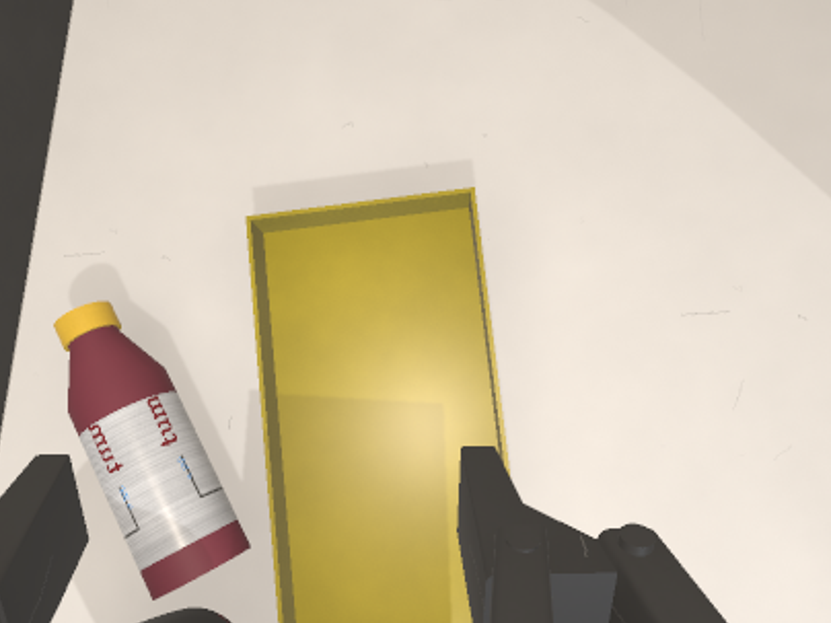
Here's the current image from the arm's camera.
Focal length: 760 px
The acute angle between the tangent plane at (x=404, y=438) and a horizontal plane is 0°.
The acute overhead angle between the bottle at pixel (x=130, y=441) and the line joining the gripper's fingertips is 63°.
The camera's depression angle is 82°.
